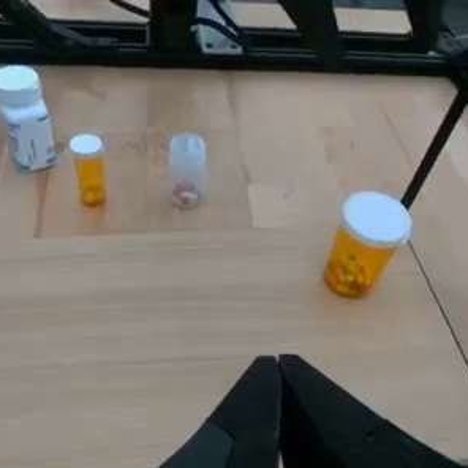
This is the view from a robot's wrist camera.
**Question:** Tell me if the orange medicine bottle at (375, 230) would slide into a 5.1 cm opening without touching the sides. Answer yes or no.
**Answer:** Yes

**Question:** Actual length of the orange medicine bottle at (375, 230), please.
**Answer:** 7.5 cm

